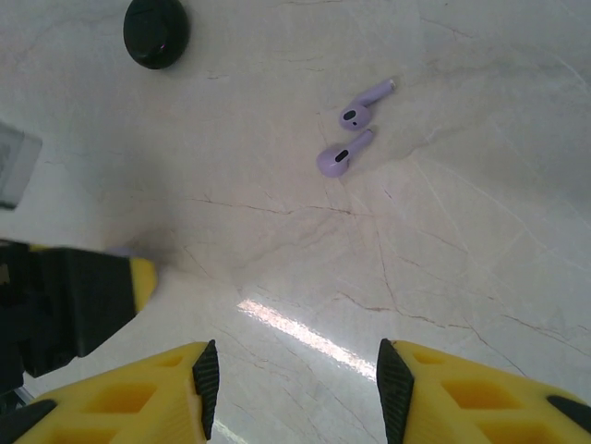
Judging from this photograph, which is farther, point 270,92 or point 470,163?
point 270,92

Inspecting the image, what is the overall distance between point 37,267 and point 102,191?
0.12 m

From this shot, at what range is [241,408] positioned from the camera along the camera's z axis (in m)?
0.24

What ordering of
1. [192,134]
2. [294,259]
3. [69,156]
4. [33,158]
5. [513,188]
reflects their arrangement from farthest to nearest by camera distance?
[33,158] → [69,156] → [192,134] → [294,259] → [513,188]

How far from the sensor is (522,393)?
6.2cm

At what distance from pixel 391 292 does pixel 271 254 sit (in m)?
0.07

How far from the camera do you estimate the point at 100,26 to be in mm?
283

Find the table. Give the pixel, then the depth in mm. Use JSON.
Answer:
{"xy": [480, 240], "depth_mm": 170}

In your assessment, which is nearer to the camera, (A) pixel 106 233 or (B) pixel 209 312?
(B) pixel 209 312

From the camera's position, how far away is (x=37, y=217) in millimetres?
338

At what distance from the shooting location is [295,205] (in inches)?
8.39

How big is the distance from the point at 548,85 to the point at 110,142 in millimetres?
285

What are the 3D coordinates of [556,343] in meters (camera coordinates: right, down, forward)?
(0.117, 0.053, 0.158)

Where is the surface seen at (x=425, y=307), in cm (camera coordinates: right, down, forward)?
(6.8, 4.3, 18.3)

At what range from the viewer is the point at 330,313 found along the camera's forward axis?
207 millimetres

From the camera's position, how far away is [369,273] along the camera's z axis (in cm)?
19.5

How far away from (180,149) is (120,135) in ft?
0.21

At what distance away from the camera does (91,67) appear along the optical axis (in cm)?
29.1
